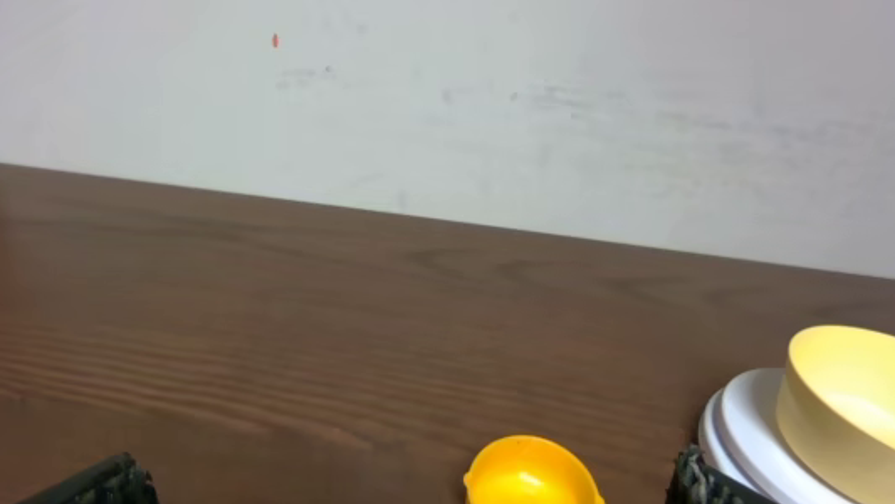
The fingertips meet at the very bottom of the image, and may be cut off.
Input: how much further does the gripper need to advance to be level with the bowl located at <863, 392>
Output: approximately 18.8 centimetres
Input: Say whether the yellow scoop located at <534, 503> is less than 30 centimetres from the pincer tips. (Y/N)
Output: Y
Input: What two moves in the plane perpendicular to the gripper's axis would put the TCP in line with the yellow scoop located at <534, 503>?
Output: 6.5 centimetres to the right and 15.3 centimetres down
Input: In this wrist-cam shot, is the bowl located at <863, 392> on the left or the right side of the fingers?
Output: right
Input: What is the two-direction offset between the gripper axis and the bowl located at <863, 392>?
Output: 26.1 centimetres to the right and 11.3 centimetres down
